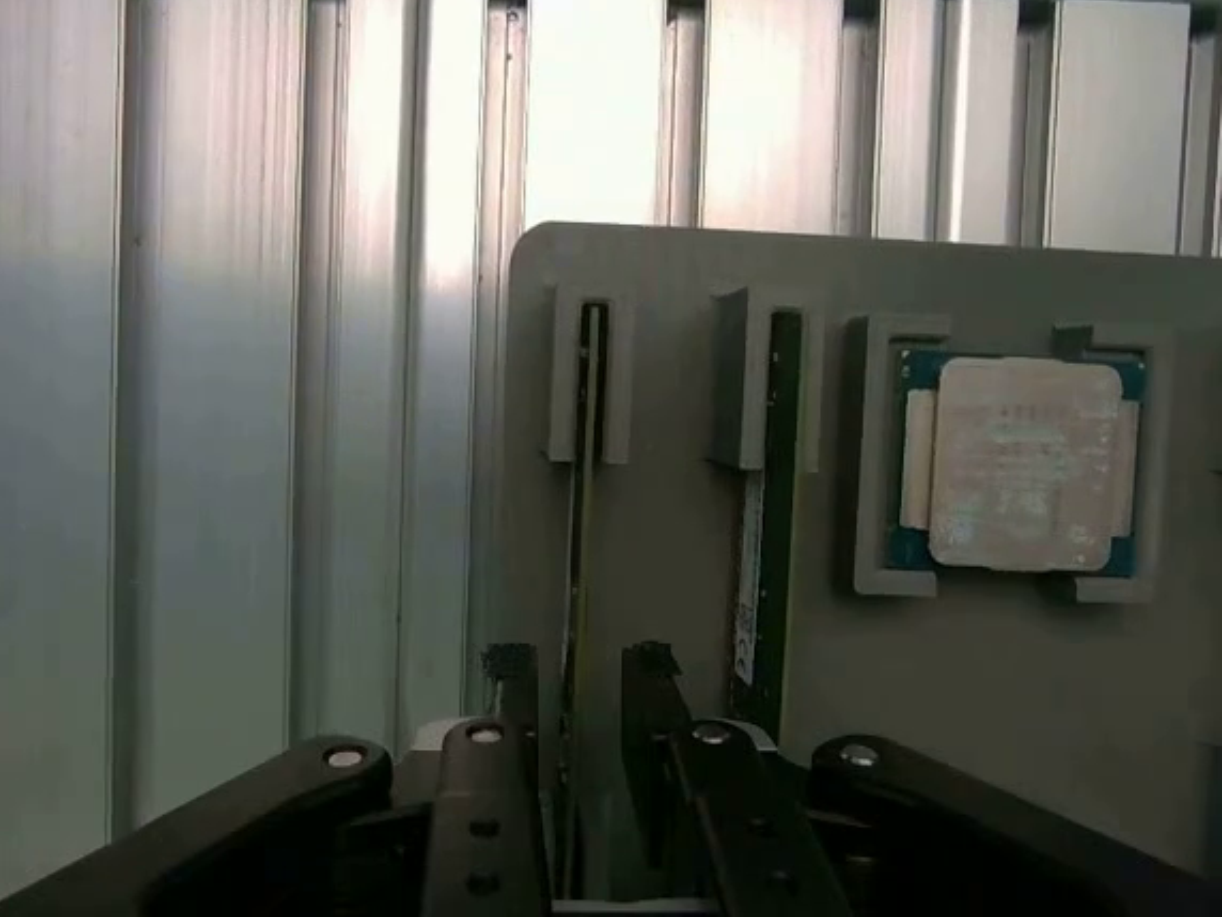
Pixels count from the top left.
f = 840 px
(1) What's the range from the camera to the grey holder at (678, 616)?
Solution: approximately 181 mm
(2) Any idea how wide the square silver processor at (1022, 460) is?
Solution: approximately 40 mm
